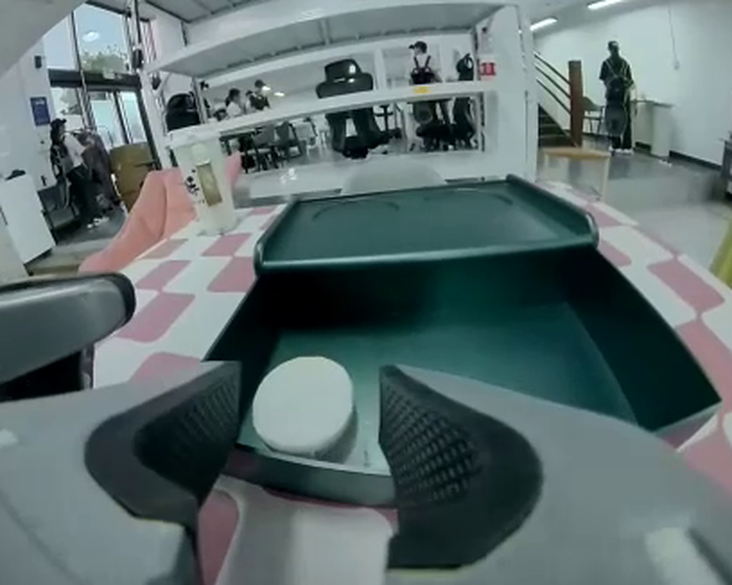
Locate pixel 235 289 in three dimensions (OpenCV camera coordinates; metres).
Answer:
(-0.142, 0.001, 0.279)

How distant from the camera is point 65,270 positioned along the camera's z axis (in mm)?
1700

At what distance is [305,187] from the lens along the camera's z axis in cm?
126.5

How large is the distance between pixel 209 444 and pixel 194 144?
427mm

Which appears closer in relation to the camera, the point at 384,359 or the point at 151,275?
the point at 384,359

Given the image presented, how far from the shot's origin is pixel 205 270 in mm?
321

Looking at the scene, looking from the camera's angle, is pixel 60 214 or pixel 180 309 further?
pixel 60 214

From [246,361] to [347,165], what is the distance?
163.7cm

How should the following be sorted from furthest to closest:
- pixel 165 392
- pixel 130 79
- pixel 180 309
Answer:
1. pixel 130 79
2. pixel 180 309
3. pixel 165 392

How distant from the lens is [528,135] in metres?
1.152

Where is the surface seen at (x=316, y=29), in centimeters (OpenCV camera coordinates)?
(-18.7, -130.1, 95.1)

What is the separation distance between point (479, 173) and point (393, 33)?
3.367 ft

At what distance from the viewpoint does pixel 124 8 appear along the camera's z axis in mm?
2092

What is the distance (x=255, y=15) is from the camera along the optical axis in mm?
3268

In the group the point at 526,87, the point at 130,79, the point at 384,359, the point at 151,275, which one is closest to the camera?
the point at 384,359

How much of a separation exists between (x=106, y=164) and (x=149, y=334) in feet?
15.915

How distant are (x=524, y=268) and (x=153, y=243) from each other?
1.518 m

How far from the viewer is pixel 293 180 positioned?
1423 mm

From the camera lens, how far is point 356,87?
1.769 meters

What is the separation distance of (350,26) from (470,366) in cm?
159.5

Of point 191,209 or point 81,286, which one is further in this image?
point 191,209

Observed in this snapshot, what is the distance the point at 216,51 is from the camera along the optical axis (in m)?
0.876

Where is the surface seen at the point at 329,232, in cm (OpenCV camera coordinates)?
(-2.9, -4.8, 21.3)
